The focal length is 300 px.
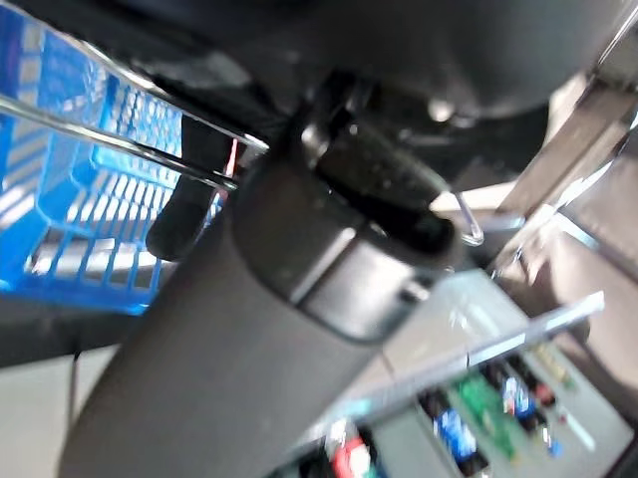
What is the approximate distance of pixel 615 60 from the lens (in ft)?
2.544

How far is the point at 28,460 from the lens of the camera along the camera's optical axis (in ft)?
1.670

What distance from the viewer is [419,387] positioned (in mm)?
636

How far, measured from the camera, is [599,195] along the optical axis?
123.0 cm

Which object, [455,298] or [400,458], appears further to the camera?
[455,298]

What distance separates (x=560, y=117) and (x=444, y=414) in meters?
1.181

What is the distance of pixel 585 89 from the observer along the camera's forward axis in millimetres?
1056

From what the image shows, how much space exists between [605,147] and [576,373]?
0.883 metres

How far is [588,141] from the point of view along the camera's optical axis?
109.1cm

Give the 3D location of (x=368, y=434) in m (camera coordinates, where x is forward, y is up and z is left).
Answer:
(0.773, -0.469, -0.122)

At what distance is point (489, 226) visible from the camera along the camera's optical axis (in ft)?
3.897

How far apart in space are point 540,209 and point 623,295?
47.5 cm

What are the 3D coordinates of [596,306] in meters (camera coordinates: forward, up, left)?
(1.044, -0.185, -0.977)

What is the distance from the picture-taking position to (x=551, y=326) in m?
0.901

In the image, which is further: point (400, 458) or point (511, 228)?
point (511, 228)

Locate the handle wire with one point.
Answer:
(110, 140)

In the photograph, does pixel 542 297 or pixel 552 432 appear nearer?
pixel 552 432

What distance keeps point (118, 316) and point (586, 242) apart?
172.2 cm
